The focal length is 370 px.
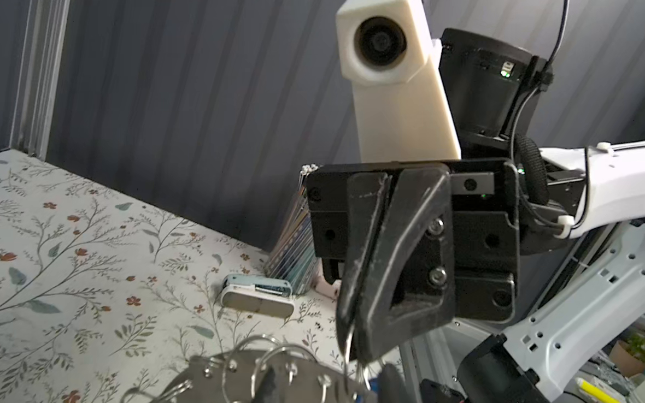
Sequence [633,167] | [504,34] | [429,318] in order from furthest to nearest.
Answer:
[504,34], [633,167], [429,318]

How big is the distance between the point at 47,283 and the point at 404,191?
1.511 feet

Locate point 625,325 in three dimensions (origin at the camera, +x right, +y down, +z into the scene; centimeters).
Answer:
(31.0, 11.7, 37.8)

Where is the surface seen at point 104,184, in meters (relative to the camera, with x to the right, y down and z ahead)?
(-0.412, -0.032, 0.707)

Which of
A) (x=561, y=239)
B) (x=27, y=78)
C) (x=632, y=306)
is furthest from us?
(x=27, y=78)

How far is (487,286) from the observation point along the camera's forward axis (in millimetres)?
172

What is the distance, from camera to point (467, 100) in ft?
0.743

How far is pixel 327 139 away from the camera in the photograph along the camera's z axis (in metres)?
0.649

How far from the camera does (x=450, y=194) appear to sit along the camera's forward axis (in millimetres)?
168

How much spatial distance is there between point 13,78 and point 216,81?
32.5 cm

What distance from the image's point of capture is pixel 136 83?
636 mm

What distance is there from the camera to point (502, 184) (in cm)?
17.2

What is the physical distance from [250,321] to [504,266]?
40.8 centimetres

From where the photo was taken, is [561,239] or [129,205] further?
[129,205]

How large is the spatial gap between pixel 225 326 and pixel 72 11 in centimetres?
54.2

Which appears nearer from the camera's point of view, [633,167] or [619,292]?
[633,167]

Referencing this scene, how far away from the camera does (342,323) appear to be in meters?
0.118

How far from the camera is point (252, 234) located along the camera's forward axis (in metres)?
0.725

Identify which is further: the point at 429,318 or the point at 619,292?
the point at 619,292

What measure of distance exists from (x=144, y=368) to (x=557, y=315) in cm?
44.4

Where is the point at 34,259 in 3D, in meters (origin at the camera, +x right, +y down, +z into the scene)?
(-0.349, 0.064, 0.459)

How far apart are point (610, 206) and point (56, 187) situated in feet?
2.345

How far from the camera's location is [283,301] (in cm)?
53.6
